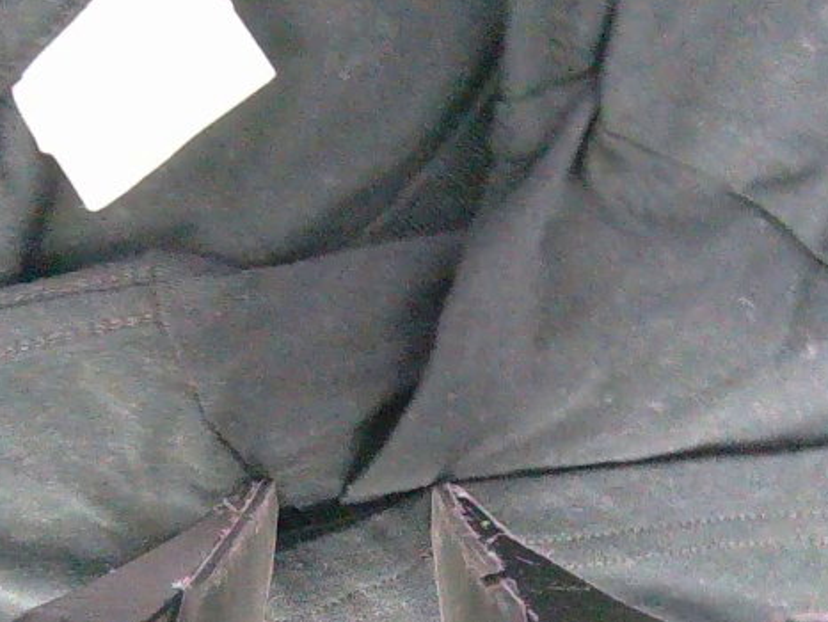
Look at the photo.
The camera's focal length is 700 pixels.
(1) How far are the gripper fingertips from the white label @ (160,55)? A rough figure will do.
Solution: approximately 91 mm
